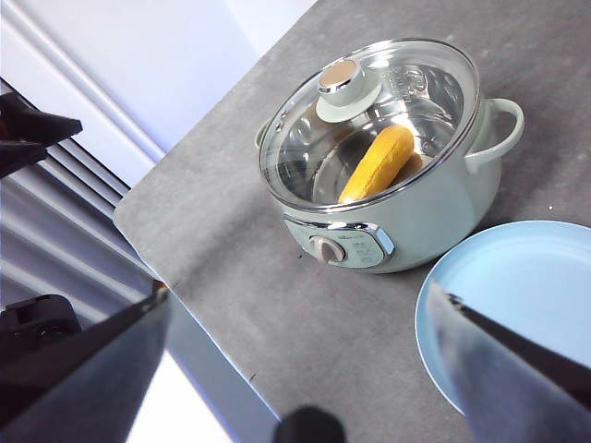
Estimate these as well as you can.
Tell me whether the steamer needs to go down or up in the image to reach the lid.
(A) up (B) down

(A)

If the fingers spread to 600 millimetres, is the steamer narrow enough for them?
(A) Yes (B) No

(A)

